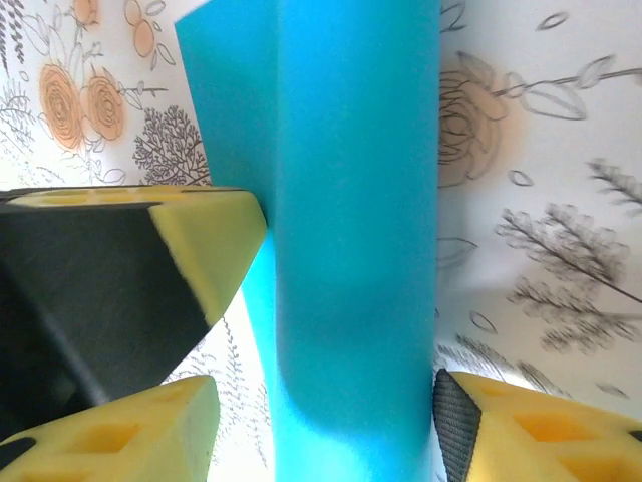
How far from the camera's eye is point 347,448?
3.66 inches

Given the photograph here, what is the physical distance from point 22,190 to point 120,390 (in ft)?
0.222

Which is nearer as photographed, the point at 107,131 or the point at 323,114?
the point at 323,114

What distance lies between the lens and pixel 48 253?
8.2 centimetres

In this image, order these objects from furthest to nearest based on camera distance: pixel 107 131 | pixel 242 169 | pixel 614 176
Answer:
pixel 107 131 > pixel 242 169 > pixel 614 176

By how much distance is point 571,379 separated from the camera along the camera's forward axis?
9.0 centimetres

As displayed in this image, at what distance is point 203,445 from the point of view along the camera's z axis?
8.4 centimetres

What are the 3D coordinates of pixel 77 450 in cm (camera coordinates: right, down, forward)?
(-4.1, 3.5, 6.4)

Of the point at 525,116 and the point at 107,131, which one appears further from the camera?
the point at 107,131

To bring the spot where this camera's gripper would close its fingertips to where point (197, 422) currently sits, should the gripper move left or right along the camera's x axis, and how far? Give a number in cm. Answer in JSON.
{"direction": "left", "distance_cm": 2.7}

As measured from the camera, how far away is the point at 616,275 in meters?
0.079

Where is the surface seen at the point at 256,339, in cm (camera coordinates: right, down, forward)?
(-2.6, 3.8, 15.1)

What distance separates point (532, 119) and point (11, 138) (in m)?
0.282

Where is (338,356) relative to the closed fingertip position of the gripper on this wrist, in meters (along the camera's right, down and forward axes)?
(0.002, -0.009, -0.004)

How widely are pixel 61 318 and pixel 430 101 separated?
9.3 cm

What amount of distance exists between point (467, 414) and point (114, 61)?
6.75 inches

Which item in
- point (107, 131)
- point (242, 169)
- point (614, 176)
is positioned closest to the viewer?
point (614, 176)

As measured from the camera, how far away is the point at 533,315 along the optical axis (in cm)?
9.1

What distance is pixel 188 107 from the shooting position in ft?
0.451

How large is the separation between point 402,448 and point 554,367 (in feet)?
0.134

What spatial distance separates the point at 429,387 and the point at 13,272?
9.6 centimetres

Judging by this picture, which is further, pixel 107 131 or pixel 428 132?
pixel 107 131

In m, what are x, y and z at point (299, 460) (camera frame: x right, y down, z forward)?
(-0.006, 0.058, 0.102)

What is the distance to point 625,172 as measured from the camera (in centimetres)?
7.3

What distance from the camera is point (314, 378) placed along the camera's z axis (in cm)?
9.3

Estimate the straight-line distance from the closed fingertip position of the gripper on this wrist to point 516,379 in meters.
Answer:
0.047

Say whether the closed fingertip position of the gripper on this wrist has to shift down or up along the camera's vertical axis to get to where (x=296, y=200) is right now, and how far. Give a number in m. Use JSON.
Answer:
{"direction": "up", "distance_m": 0.045}
